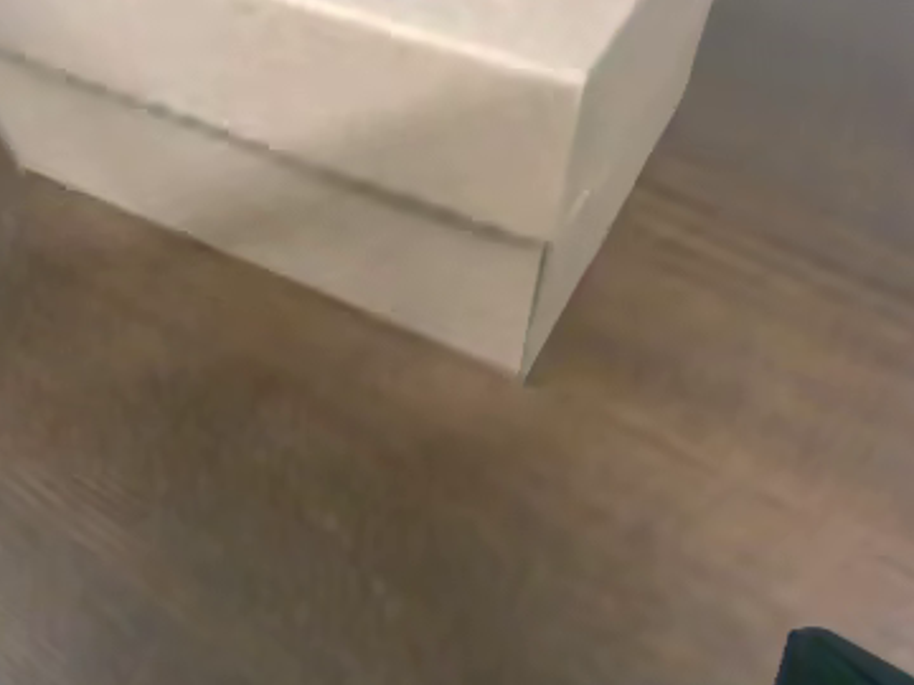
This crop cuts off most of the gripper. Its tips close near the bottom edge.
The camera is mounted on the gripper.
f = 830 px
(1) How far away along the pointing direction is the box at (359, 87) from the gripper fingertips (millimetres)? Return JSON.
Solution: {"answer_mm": 105}
